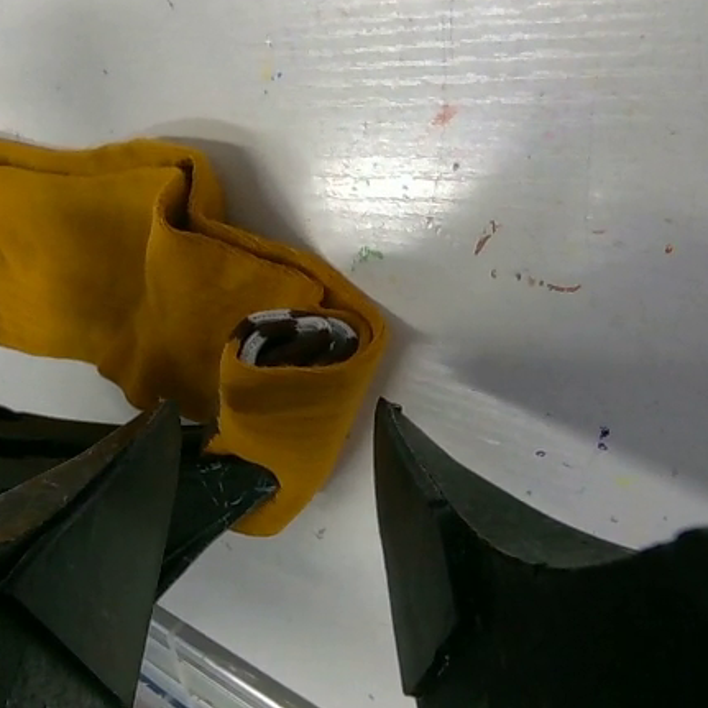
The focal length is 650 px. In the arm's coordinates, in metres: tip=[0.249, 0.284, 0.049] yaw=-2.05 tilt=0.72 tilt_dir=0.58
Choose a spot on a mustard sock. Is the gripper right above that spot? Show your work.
Mustard sock: pixel (71, 270)
Going straight down, the gripper lands at: (297, 402)
Error right in the image ≈ -0.113 m
Error up in the image ≈ -0.002 m
Image right, in the arm's axes = (cos(yaw), sin(yaw)) = (cos(-2.05), sin(-2.05)) = (-0.461, -0.887)
Image up, in the arm's axes = (-sin(yaw), cos(yaw)) = (0.887, -0.461)
Move = error right × image right + error up × image up = -0.113 × (-0.461, -0.887) + (-0.002) × (0.887, -0.461) = (0.050, 0.101) m
New position = tip + move = (0.249, 0.284) + (0.050, 0.101) = (0.299, 0.385) m
Distance to move = √(0.050² + 0.101²) = 0.113 m
Lined up (within 0.02 m)? 0.113 ≥ 0.02, so no
